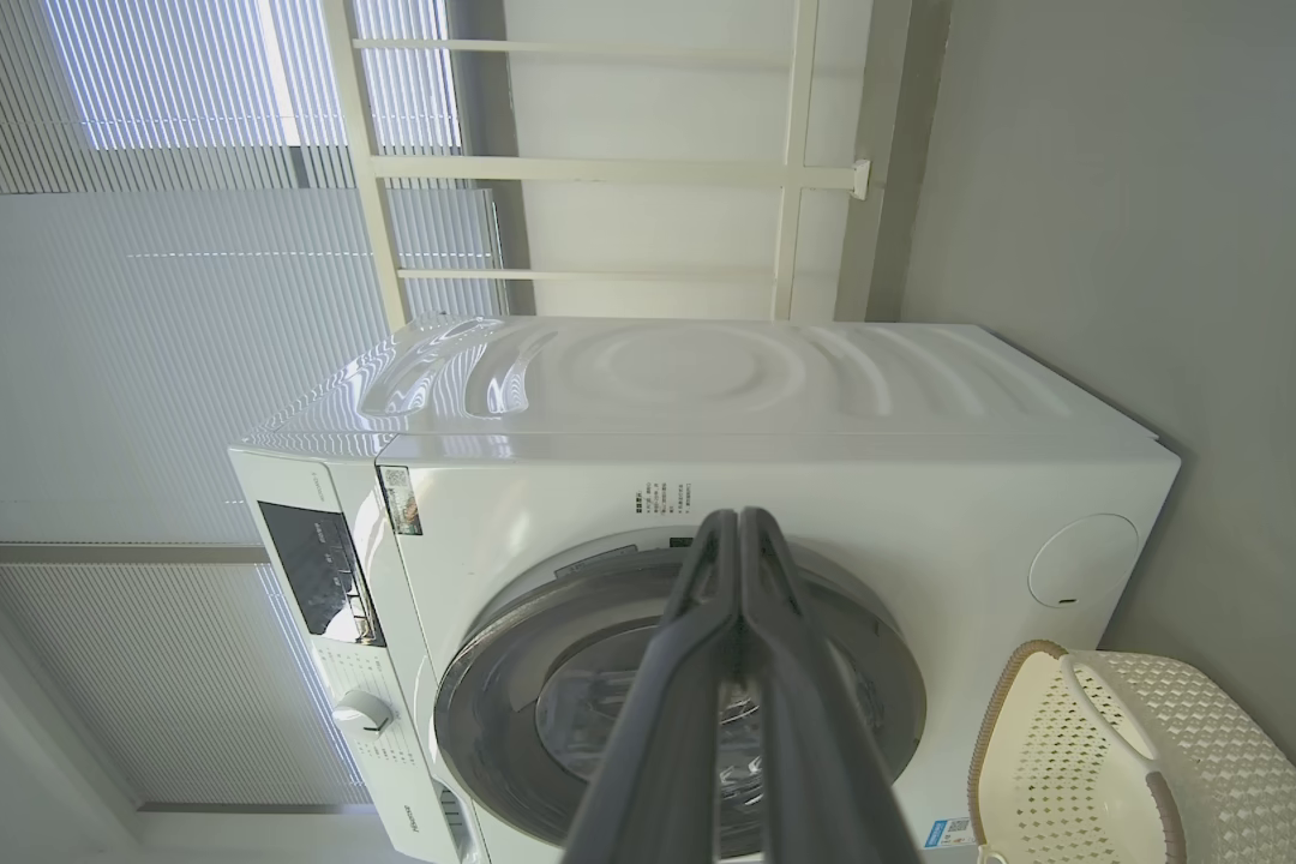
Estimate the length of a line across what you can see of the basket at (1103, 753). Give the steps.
Actual span ~ 26.1 cm
Endpoints: (975, 753), (1283, 753)
Span in the image = 1283 - 975 = 308 px
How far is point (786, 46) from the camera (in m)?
1.044
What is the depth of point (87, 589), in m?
1.581
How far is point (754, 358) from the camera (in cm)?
59.9
